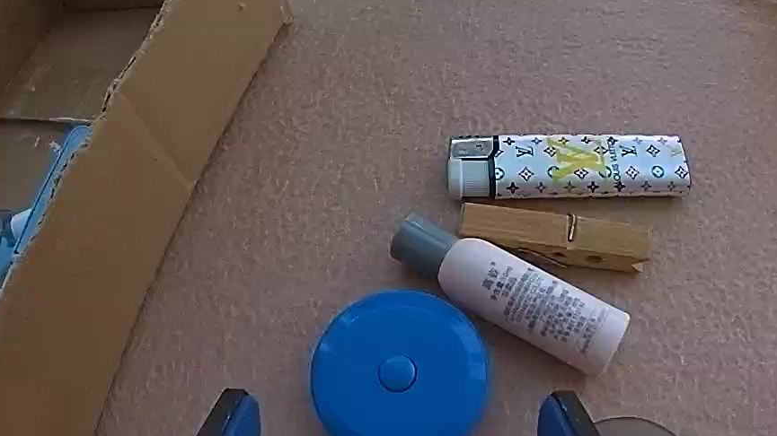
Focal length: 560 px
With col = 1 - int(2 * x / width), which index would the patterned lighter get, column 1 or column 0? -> Column 0.
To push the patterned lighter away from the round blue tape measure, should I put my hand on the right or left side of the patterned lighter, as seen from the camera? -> Left.
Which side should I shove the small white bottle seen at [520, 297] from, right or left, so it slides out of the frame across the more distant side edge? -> Right.
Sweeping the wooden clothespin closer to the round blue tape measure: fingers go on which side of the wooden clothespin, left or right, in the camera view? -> Right.
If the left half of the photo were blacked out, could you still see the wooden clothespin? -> Yes.
